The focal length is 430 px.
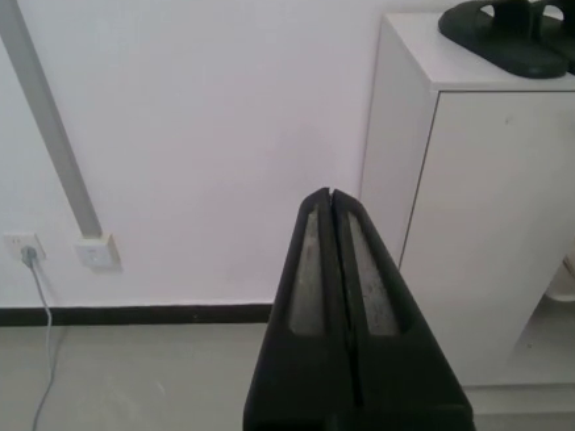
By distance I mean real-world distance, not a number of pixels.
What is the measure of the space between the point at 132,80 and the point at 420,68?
51.7cm

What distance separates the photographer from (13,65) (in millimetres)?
738

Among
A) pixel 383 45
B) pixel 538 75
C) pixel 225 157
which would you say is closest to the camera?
pixel 538 75

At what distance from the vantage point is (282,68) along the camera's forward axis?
0.774 meters

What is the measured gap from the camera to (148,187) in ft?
2.977

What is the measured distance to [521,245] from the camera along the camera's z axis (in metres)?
0.649

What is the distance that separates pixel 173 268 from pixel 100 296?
0.220 m

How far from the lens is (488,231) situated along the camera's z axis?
0.626m

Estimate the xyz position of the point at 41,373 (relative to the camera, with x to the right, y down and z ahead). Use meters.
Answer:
(-0.617, 0.397, 1.060)

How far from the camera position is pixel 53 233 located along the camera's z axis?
3.179 ft

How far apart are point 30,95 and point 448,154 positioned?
0.715 m

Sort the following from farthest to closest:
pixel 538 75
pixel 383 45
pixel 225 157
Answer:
pixel 225 157 → pixel 383 45 → pixel 538 75

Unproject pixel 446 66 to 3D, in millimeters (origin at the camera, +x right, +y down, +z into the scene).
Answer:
(191, -180, 511)

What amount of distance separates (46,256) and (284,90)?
27.05 inches

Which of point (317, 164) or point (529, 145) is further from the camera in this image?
point (317, 164)

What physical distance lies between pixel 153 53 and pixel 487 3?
53.6 centimetres

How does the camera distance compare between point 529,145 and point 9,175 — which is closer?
point 529,145

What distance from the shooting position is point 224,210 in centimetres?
95.2

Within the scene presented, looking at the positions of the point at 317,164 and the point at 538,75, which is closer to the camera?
the point at 538,75

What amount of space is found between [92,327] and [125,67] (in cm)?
72.3

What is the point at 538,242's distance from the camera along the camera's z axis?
2.127ft

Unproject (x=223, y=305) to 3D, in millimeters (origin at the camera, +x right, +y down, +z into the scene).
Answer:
(-172, 238, 1122)

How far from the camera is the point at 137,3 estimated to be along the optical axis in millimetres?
706
